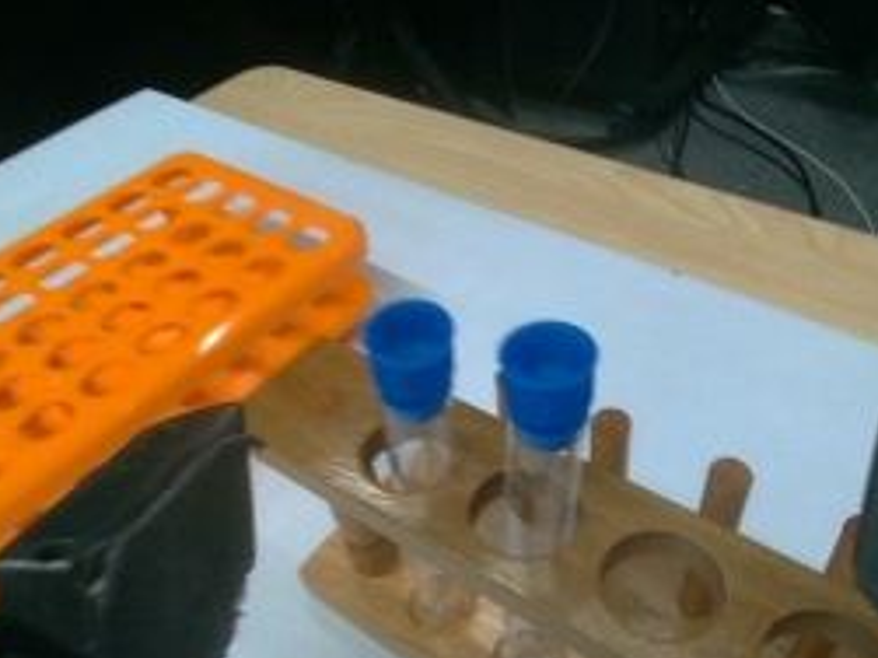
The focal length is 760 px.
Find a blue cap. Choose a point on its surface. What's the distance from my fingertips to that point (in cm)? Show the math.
Where the fingertips would meet: pixel (537, 448), depth ≈ 11.2 cm
Blue cap: pixel (547, 351), depth ≈ 12.8 cm
Ahead = object depth - fingertip depth = 12.8 - 11.2 = 1.6 cm
Right of the fingertips ≈ 0.3 cm
Down from the fingertips ≈ -1.5 cm
Distance = √(ahead² + right² + down²) = √(1.6² + 0.3² + (-1.5)²) = 2.2 cm
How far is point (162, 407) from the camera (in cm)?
24.9
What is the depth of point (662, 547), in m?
0.148
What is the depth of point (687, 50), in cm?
164.6
